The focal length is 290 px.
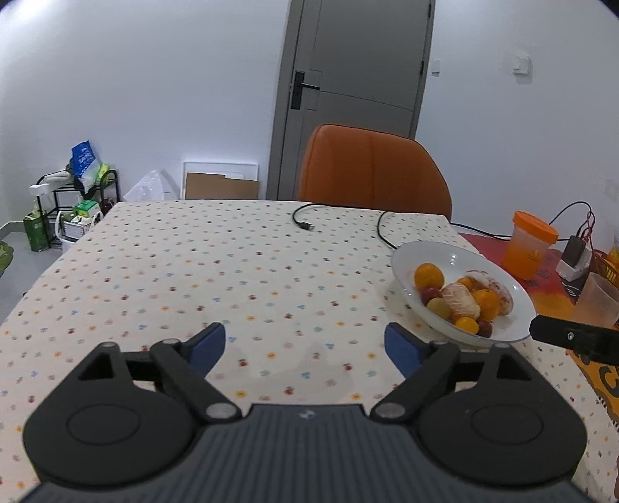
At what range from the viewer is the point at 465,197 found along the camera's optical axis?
1205 millimetres

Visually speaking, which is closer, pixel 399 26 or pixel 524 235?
pixel 524 235

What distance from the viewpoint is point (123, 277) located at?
291mm

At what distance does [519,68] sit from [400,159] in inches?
29.43

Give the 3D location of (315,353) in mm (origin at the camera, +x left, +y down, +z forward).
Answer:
(-7, 83, 244)

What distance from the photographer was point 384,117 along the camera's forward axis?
62.09 inches

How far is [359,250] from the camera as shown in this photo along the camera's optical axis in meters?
0.421

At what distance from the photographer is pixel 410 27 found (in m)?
1.268

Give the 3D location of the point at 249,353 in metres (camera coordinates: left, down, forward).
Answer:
(0.050, 0.081, 0.235)

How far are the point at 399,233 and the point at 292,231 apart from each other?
0.643 ft

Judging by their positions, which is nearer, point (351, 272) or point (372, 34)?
point (351, 272)

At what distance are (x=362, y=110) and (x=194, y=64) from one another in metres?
1.027

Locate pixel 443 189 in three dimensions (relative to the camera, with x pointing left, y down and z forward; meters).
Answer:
(-0.390, -0.199, 0.750)

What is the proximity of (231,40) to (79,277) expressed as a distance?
1587 mm

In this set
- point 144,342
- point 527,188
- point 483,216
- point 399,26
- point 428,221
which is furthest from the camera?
point 399,26

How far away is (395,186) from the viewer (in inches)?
29.87

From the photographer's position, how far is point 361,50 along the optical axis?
1344mm

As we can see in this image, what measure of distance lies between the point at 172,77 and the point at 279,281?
1.620m

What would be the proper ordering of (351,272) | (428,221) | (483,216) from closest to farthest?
1. (351,272)
2. (428,221)
3. (483,216)

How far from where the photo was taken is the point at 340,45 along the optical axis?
1320 mm

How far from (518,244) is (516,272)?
0.174 feet

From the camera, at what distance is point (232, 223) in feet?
1.460

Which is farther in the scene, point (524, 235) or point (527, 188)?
point (527, 188)
